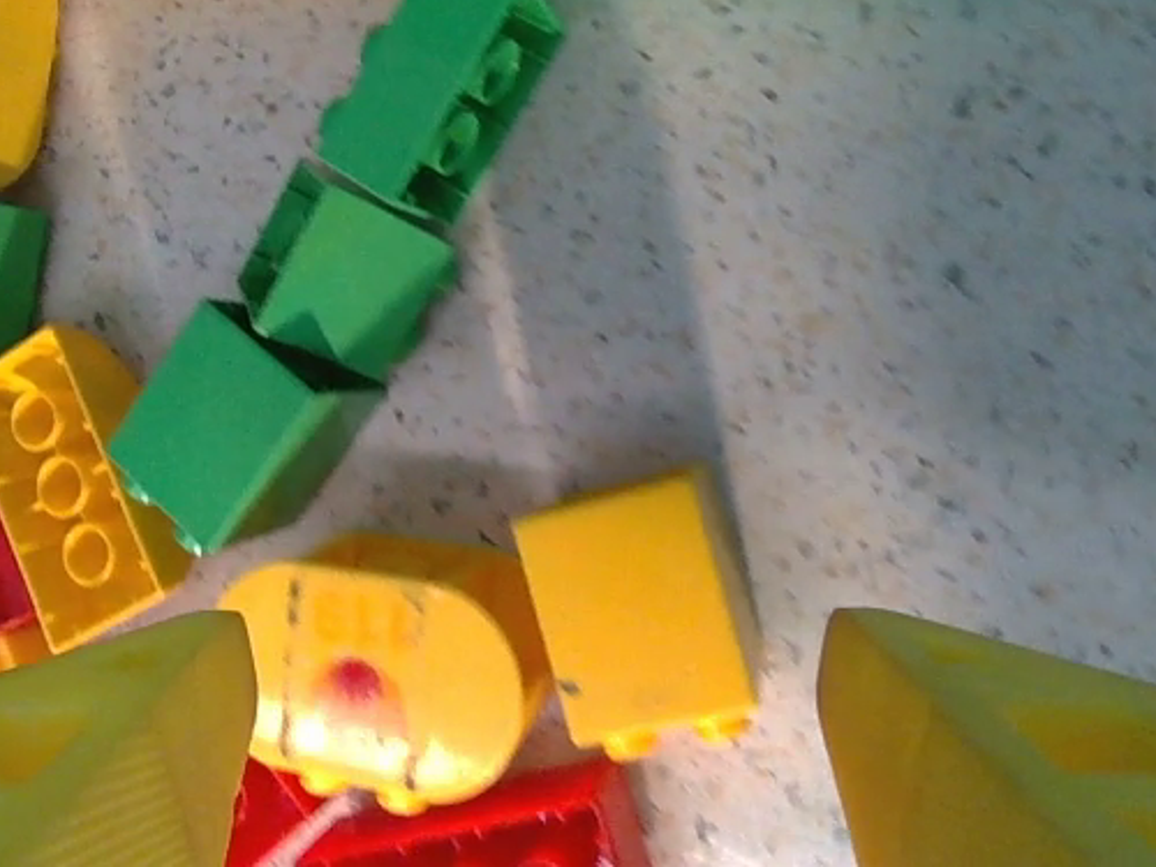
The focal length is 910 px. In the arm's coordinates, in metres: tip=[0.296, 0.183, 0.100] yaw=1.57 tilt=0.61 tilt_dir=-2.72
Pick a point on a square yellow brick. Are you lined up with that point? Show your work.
Square yellow brick: at (632, 606)
Where the gripper would land if it went straight down: (632, 564)
Gap right in the image ≈ 0.000 m
Gap up in the image ≈ -0.007 m
Image right, in the arm's axes = (cos(yaw), sin(yaw)) = (cos(1.57), sin(1.57)) = (0.001, 1.000)
Image up, in the arm's axes = (-sin(yaw), cos(yaw)) = (-1.000, 0.001)
Move = gap right × image right + gap up × image up = 0.000 × (0.001, 1.000) + (-0.007) × (-1.000, 0.001) = (0.007, 0.000) m
Goal = tip + move = (0.296, 0.183) + (0.007, 0.000) = (0.303, 0.183) m
Length of the move = √(0.007² + 0.000²) = 0.007 m
Lined up (within 0.02 m)? 0.007 < 0.02, so yes
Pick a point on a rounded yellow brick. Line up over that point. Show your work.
Rounded yellow brick: at (391, 671)
Where the gripper would land if it went straight down: (632, 564)
Gap right in the image ≈ -0.044 m
Gap up in the image ≈ -0.020 m
Image right, in the arm's axes = (cos(yaw), sin(yaw)) = (cos(1.57), sin(1.57)) = (0.001, 1.000)
Image up, in the arm's axes = (-sin(yaw), cos(yaw)) = (-1.000, 0.001)
Move = gap right × image right + gap up × image up = -0.044 × (0.001, 1.000) + (-0.020) × (-1.000, 0.001) = (0.020, -0.044) m
Goal = tip + move = (0.296, 0.183) + (0.020, -0.044) = (0.316, 0.139) m
Length of the move = √(0.020² + (-0.044)²) = 0.048 m
Lined up already (within 0.02 m)? 0.048 ≥ 0.02, so no
